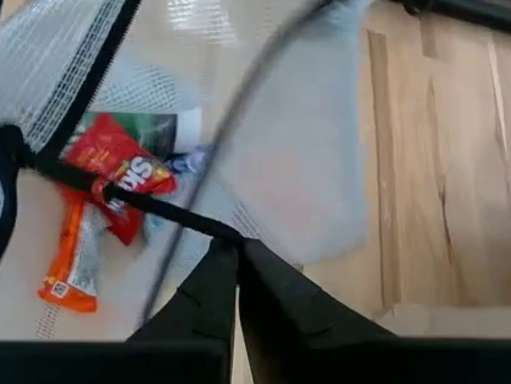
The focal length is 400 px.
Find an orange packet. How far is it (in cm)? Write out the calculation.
Position in the image: (68, 290)
Endpoints: (65, 307), (96, 209)
Span in pixels = sqrt((96 - 65)**2 + (307 - 209)**2) = 103 px
Actual span ~ 7.1 cm
Depth = focal length * actual span / span in pixels = 400 * 7.1 / 103 = 27.6 cm
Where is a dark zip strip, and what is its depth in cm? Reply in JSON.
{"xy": [83, 92], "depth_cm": 13.6}
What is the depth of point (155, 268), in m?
0.291
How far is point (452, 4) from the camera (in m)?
0.436
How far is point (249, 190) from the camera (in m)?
0.324
